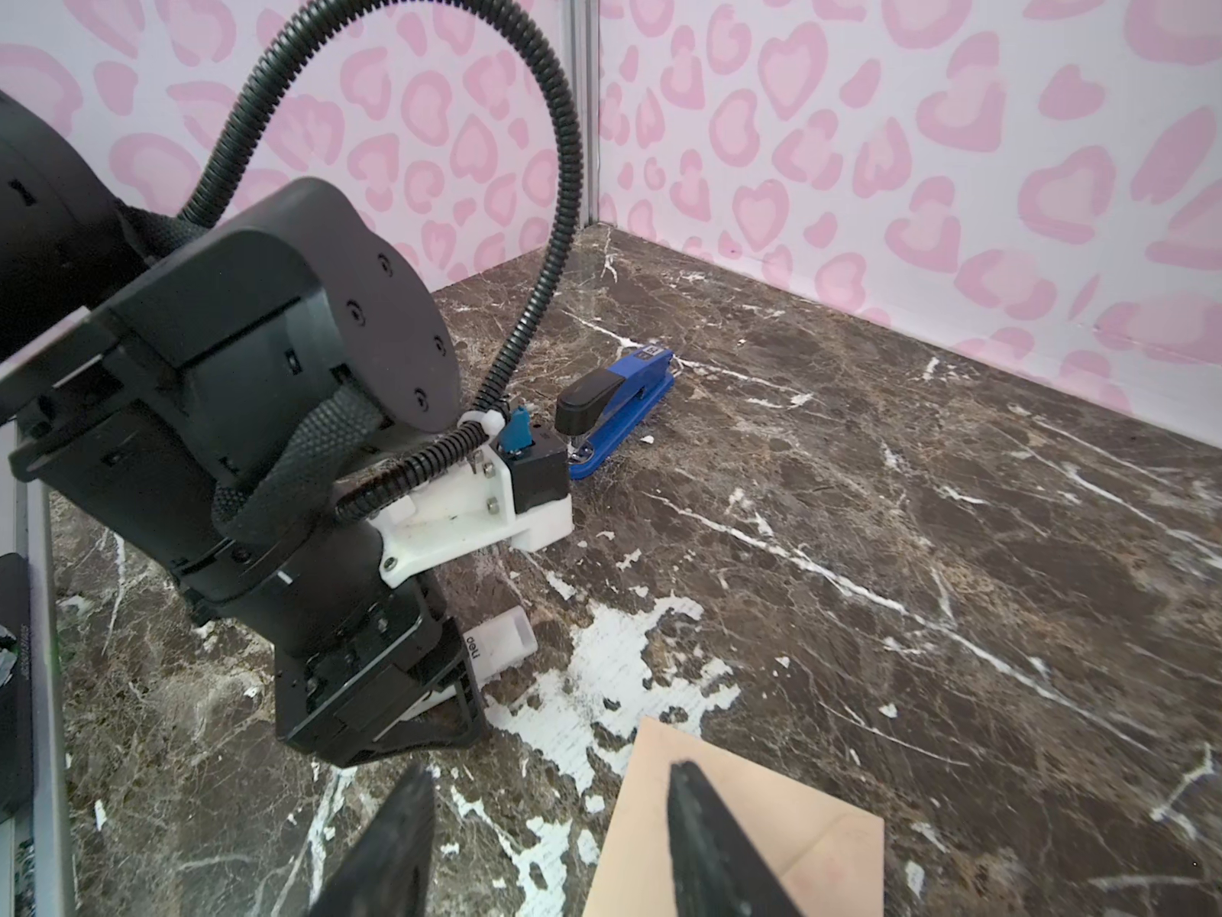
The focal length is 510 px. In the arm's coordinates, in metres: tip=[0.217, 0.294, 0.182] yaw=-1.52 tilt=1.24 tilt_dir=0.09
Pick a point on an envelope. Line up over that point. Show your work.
Envelope: at (819, 842)
Going straight down, the gripper lands at: (580, 894)
Offset right in the image: about 0.106 m
Offset up in the image: about 0.016 m
Image right, in the arm's axes = (cos(yaw), sin(yaw)) = (cos(-1.52), sin(-1.52)) = (0.051, -0.999)
Image up, in the arm's axes = (-sin(yaw), cos(yaw)) = (0.999, 0.051)
Move = offset right * image right + offset up * image up = 0.106 * (0.051, -0.999) + 0.016 * (0.999, 0.051) = (0.021, -0.105) m
Goal = tip + move = (0.217, 0.294) + (0.021, -0.105) = (0.238, 0.189) m
Length of the move = sqrt(0.021^2 + (-0.105)^2) = 0.107 m
Lined up before the move (within 0.02 m)? 0.107 >= 0.02, so no
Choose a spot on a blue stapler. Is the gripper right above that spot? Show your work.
Blue stapler: at (609, 399)
Going straight down, the gripper lands at: (580, 894)
Offset right in the image: about 0.037 m
Offset up in the image: about 0.274 m
Image right, in the arm's axes = (cos(yaw), sin(yaw)) = (cos(-1.52), sin(-1.52)) = (0.051, -0.999)
Image up, in the arm's axes = (-sin(yaw), cos(yaw)) = (0.999, 0.051)
Move = offset right * image right + offset up * image up = 0.037 * (0.051, -0.999) + 0.274 * (0.999, 0.051) = (0.276, -0.023) m
Goal = tip + move = (0.217, 0.294) + (0.276, -0.023) = (0.493, 0.271) m
Length of the move = sqrt(0.276^2 + (-0.023)^2) = 0.277 m
Lined up (within 0.02 m)? 0.277 >= 0.02, so no
